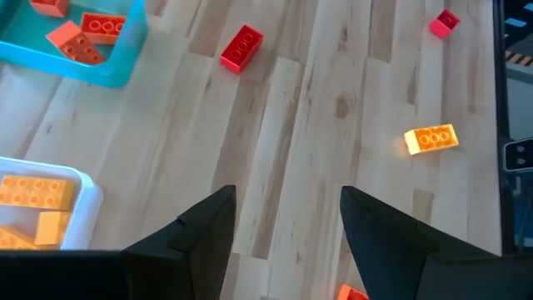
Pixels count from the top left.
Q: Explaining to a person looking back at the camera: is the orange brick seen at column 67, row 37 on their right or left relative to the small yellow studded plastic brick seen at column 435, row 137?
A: right
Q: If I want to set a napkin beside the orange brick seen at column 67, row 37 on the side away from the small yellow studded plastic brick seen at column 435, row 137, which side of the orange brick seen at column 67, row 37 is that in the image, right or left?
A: left
